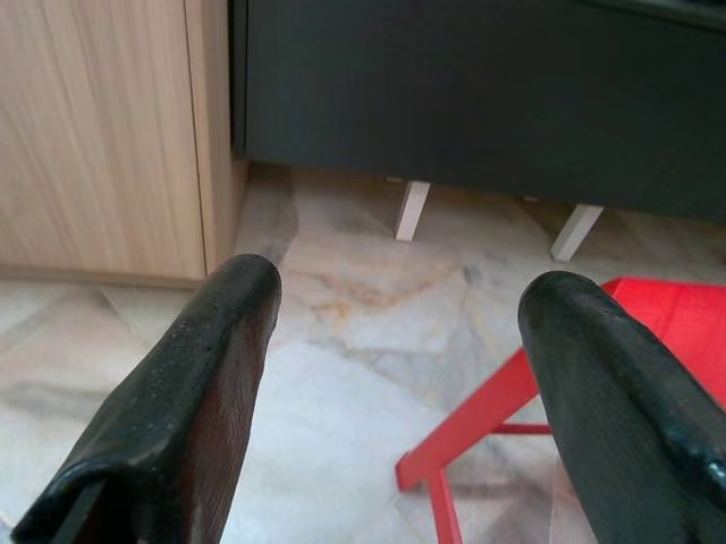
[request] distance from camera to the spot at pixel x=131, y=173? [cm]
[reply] Relative to the camera, the spot at pixel x=131, y=173 sits at a depth of 58.3 centimeters.
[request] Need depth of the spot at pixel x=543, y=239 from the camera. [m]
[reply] The distance from the camera to the spot at pixel x=543, y=239 is 1.142 meters.
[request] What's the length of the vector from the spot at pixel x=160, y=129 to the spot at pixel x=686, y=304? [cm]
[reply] As the crow flies, the spot at pixel x=160, y=129 to the spot at pixel x=686, y=304 is 56.2 centimeters.
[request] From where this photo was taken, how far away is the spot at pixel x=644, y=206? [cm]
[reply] Looking through the camera, the spot at pixel x=644, y=206 is about 89.6 centimeters away.
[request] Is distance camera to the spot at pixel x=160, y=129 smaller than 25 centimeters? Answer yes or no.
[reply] no
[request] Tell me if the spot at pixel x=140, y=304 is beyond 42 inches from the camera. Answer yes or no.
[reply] no
